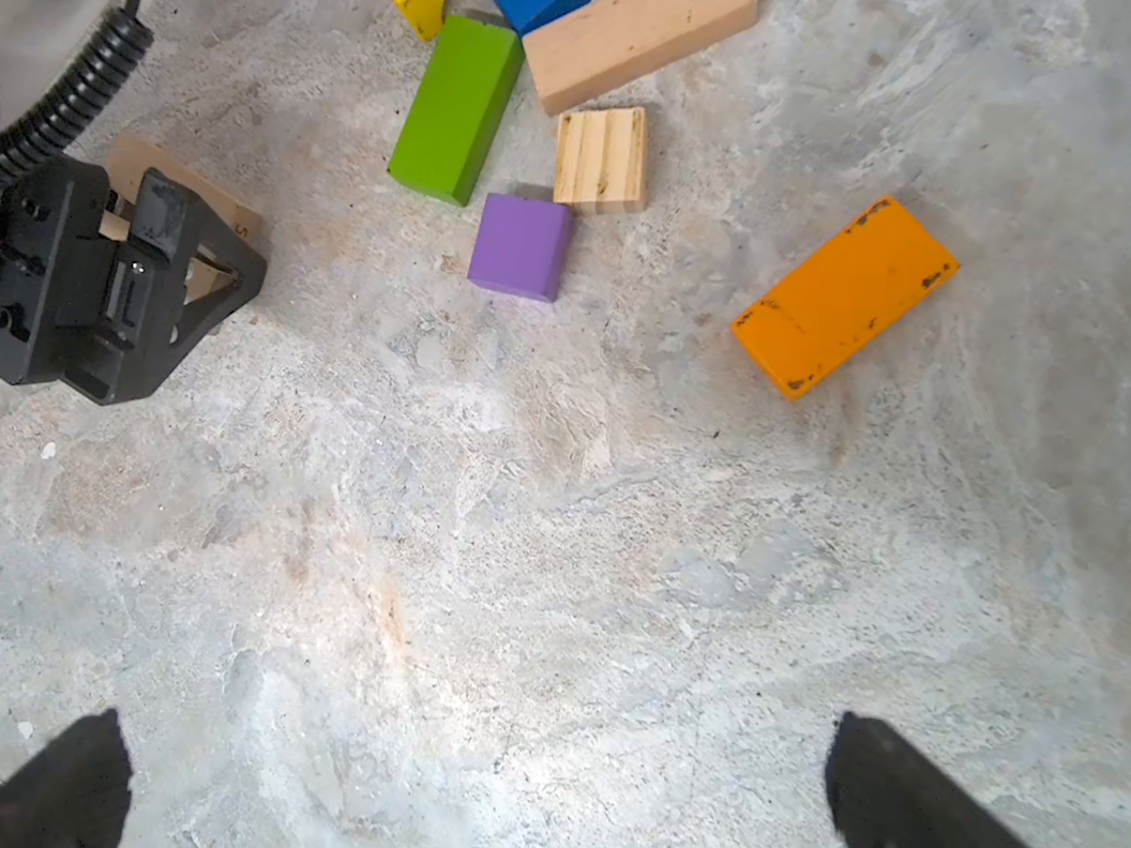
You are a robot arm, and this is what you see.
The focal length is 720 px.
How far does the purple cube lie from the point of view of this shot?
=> Around 9.7 in.
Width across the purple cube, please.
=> Around 1.2 in.
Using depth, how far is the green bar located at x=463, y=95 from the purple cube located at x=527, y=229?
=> Around 2.2 in.
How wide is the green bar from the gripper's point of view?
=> Around 1.3 in.
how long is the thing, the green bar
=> Around 2.4 in.
